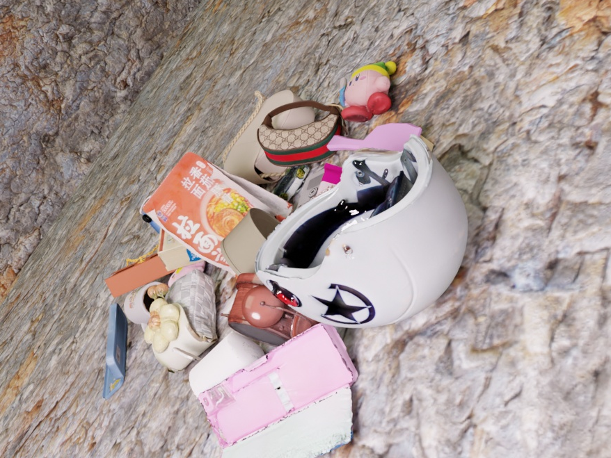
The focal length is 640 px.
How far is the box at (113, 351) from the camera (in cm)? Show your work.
Edges: (117, 303), (110, 397)
Real size: about 20.2 cm
Apparent size = sqrt((117 - 110)^2 + (397 - 303)^2) = 94 px
Depth = focal length * real size / apparent size = 640 * 20.2 / 94 = 137.5 cm
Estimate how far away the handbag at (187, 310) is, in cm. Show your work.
Edges: (150, 347), (214, 283)
Real size: about 15.9 cm
Apparent size = sqrt((214 - 150)^2 + (347 - 283)^2) = 91 px
Depth = focal length * real size / apparent size = 640 * 15.9 / 91 = 111.8 cm
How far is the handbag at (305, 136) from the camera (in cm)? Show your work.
Edges: (257, 133), (342, 133)
Real size: about 15.9 cm
Apparent size = 342 - 257 = 85 px
Depth = focal length * real size / apparent size = 640 * 15.9 / 85 = 119.7 cm
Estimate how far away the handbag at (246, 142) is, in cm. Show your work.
Edges: (292, 91), (246, 179)
Real size: about 21.1 cm
Apparent size = sqrt((292 - 246)^2 + (179 - 91)^2) = 99 px
Depth = focal length * real size / apparent size = 640 * 21.1 / 99 = 136.4 cm
